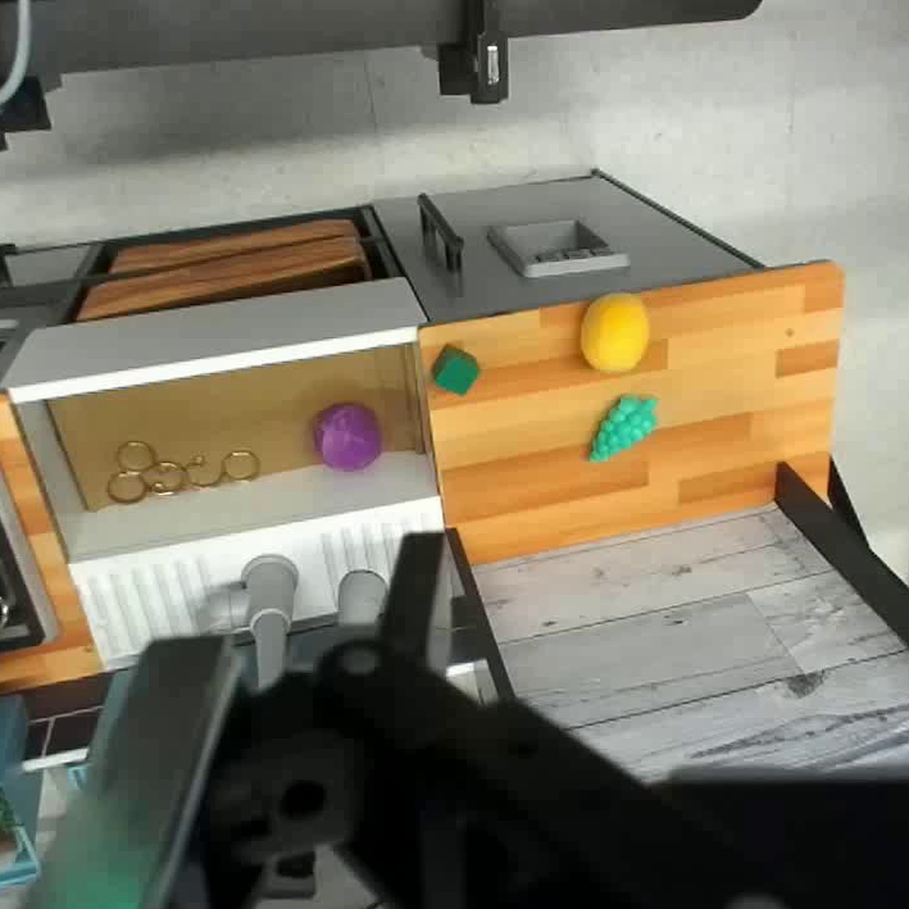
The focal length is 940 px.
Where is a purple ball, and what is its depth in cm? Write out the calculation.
Pixel: (348, 437)
Endpoints: (343, 403), (351, 470)
Span in pixels = sqrt((351 - 343)**2 + (470 - 403)**2) = 67 px
Actual span ~ 6.4 cm
Depth = focal length * actual span / span in pixels = 940 * 6.4 / 67 = 89.8 cm
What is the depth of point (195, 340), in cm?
81.7
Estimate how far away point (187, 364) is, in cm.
77.3
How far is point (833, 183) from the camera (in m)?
1.36
